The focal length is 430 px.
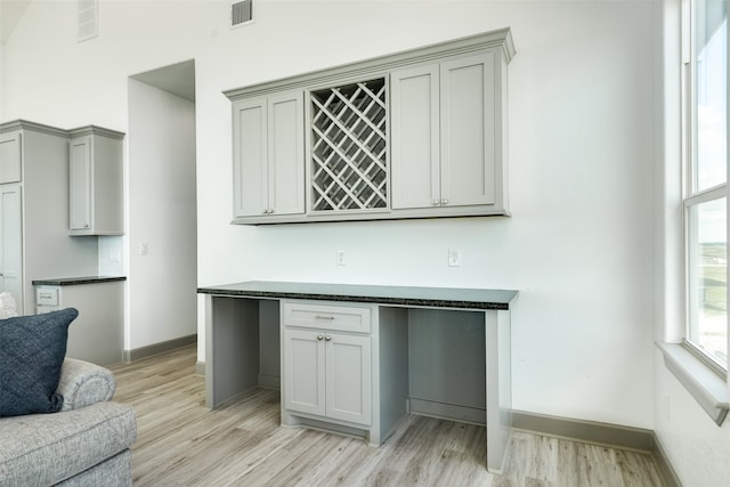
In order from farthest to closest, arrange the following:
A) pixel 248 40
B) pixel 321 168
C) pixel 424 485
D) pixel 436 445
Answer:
1. pixel 248 40
2. pixel 321 168
3. pixel 436 445
4. pixel 424 485

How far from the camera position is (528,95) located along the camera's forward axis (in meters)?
2.61

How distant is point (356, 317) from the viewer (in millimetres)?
2469

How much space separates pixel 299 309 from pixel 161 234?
2.68m

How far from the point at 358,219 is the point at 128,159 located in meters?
2.83

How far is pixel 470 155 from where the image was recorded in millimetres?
2436

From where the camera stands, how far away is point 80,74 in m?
4.54

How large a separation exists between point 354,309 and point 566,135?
1.61m

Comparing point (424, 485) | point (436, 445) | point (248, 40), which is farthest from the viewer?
point (248, 40)

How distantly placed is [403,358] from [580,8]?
237 centimetres

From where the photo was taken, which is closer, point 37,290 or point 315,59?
point 315,59

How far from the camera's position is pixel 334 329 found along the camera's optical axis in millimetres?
2529

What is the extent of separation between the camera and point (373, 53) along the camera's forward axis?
3.06m

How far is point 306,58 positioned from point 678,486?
134 inches

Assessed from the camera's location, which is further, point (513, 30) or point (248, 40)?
point (248, 40)

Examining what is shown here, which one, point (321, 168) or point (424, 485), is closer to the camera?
point (424, 485)

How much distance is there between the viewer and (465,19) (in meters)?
2.77

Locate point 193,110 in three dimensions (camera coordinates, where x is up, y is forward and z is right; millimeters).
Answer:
(1560, 5008, -2007)

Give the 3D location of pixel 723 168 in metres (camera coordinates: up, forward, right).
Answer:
(0.28, 1.59, 1.33)

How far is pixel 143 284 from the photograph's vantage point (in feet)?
14.4

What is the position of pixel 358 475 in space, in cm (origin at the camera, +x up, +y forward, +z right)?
(-116, 215, -3)

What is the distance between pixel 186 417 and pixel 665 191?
3125mm

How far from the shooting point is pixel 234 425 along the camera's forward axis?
8.98 ft
